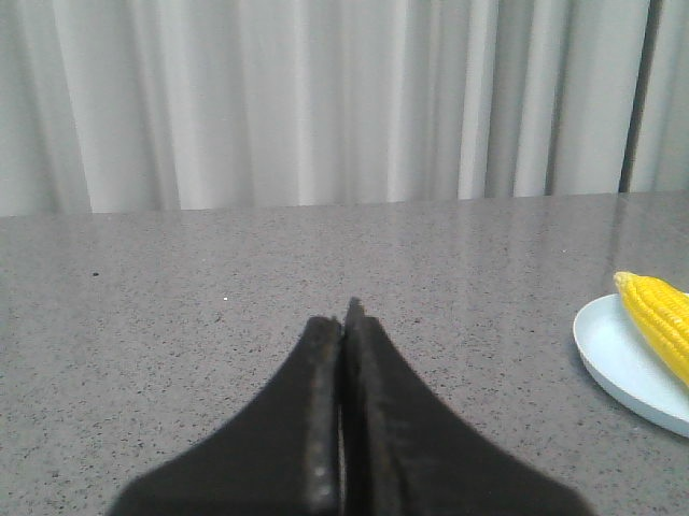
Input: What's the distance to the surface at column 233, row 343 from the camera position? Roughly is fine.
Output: 45 cm
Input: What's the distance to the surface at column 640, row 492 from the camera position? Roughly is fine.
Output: 30 cm
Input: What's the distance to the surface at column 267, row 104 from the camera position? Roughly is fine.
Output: 74 cm
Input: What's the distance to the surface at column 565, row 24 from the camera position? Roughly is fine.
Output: 73 cm
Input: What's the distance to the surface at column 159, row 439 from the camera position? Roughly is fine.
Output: 35 cm
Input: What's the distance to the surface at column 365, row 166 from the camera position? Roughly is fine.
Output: 79 cm
